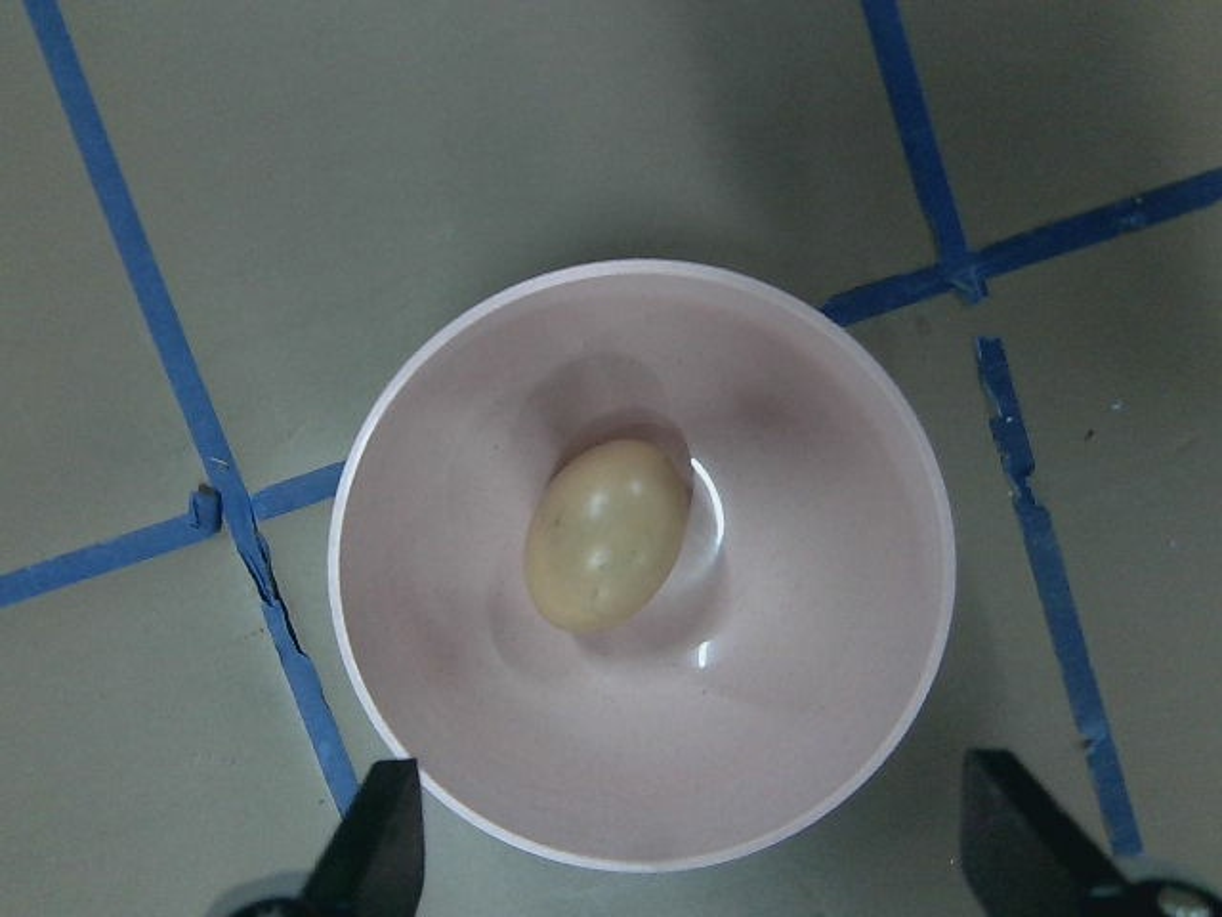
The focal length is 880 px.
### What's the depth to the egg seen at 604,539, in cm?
23.8 centimeters.

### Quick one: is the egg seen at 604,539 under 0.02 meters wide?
No.

